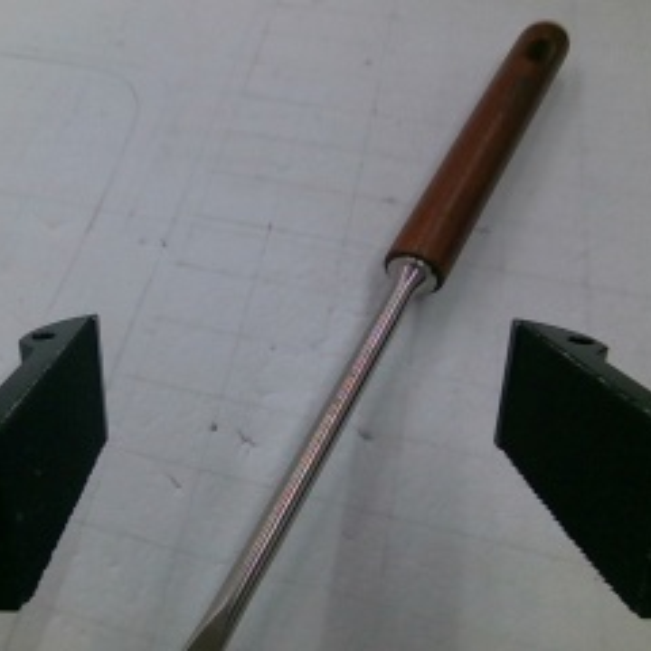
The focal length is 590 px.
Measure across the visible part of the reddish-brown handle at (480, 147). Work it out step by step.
True span ≈ 1.6 cm
Opposite edges: (460, 137), (505, 161)
Span in the image = √((505 - 460)² + (161 - 137)²) = 51 px
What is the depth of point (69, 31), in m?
0.240
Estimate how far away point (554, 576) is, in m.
0.133
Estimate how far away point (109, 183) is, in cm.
19.7
